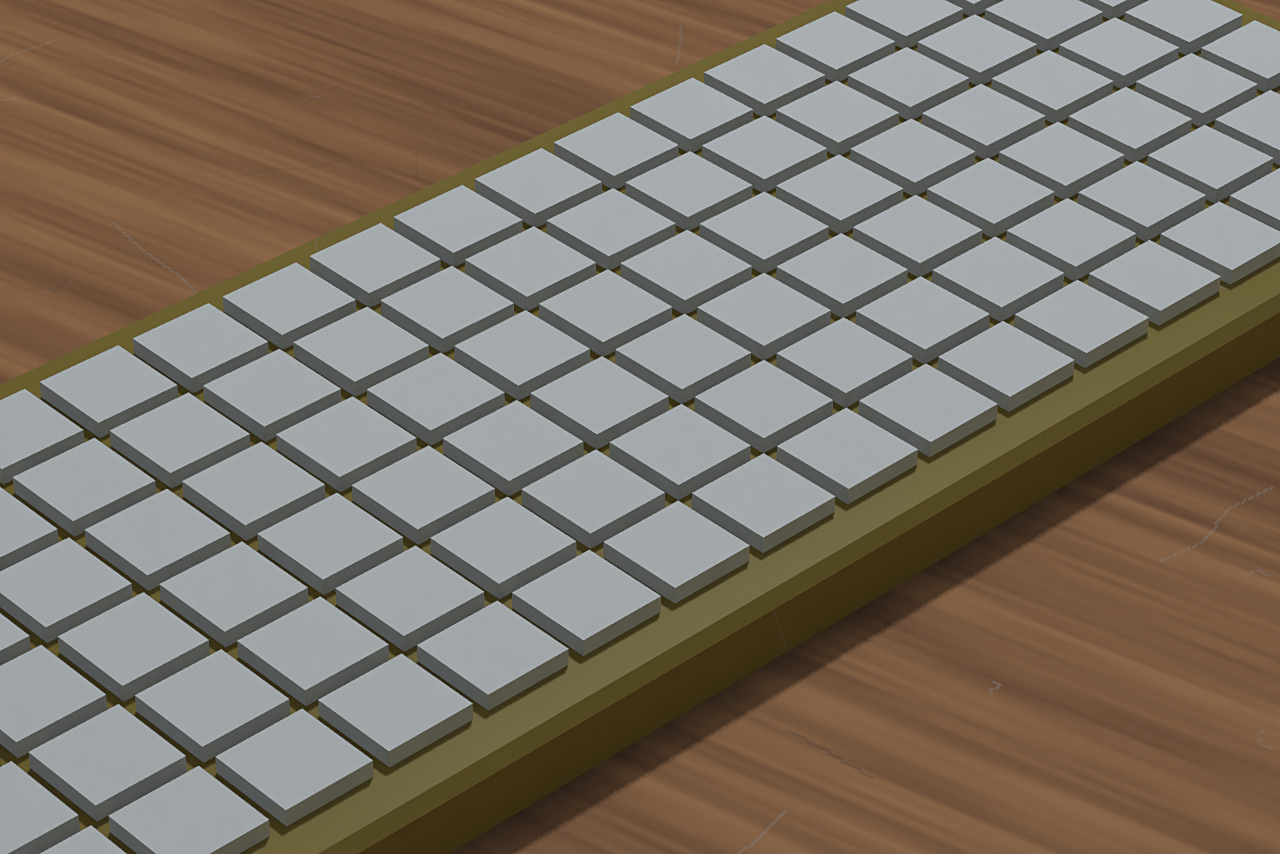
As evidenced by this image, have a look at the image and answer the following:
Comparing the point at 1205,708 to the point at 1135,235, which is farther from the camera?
the point at 1135,235

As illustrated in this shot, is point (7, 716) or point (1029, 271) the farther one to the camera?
point (1029, 271)

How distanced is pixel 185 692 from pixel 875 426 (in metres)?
0.126

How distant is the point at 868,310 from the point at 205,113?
0.155 meters

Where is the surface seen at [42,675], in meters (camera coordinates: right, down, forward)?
(-0.088, 0.037, 0.554)

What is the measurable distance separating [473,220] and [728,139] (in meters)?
0.054

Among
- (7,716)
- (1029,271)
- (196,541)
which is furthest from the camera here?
(1029,271)

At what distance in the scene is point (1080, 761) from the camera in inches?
22.28

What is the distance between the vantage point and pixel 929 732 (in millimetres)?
571

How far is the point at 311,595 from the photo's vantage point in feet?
1.887

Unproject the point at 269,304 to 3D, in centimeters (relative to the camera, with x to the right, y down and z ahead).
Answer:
(-6.3, -2.1, 63.6)

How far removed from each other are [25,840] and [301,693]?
50mm

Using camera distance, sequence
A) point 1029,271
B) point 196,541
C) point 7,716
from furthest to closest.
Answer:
point 1029,271 → point 196,541 → point 7,716

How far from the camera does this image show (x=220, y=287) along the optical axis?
646 millimetres

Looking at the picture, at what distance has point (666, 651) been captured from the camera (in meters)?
0.565

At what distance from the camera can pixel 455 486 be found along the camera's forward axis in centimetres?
59.4

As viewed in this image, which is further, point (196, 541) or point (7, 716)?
point (196, 541)

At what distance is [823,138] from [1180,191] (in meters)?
0.066

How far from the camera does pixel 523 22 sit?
753 millimetres

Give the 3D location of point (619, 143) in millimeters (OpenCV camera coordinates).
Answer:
(-4, -51, 681)

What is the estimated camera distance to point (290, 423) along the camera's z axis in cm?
61.1

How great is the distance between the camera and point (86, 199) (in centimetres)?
69.6

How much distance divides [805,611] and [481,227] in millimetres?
111
